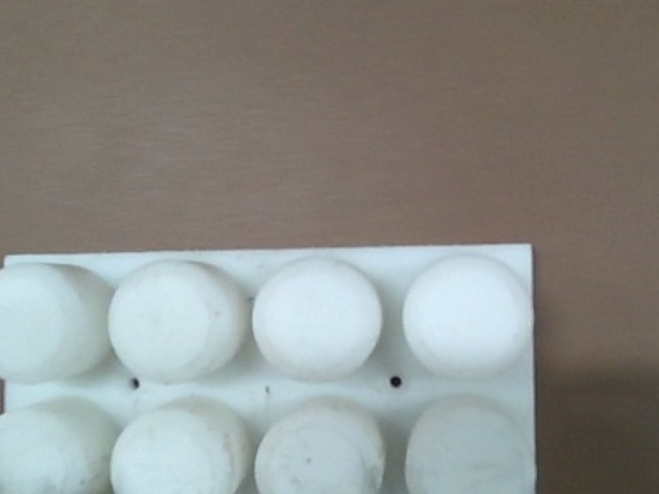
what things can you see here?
a white plate with rounded white knobs and small dark holes, on a brown surface.

Does the white studded base plate at (333, 376) lie beyond 0.1 metres of the camera?
yes

Say the depth of point (83, 215). Use meters. A rough figure will do.
About 0.17 metres from the camera.

Identify whichever of point (311, 74) and point (378, 481) lies farther from the camera.
Point (311, 74) is further.

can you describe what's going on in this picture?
a white plate with rows of rounded white knobs sits on a plain brown surface. only part of it is in view, cut off at the bottom and left edges, and some of the knobs look a bit scuffed. the rest of the scene is empty.

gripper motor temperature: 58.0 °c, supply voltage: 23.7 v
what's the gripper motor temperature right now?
58.0 °c

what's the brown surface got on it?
a white plate with rounded knobs

